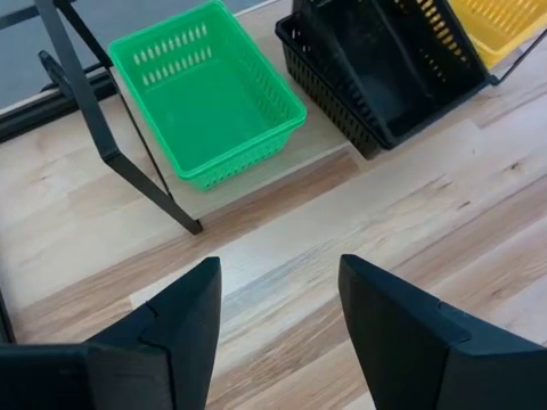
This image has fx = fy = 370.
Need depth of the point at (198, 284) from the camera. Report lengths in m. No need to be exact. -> Approximately 0.08 m
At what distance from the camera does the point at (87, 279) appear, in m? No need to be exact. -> Approximately 0.34 m
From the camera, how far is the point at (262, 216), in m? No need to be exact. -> Approximately 0.38 m
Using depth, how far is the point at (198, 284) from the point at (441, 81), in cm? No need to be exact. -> Approximately 34 cm
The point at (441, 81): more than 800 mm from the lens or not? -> No
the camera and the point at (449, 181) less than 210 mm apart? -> No
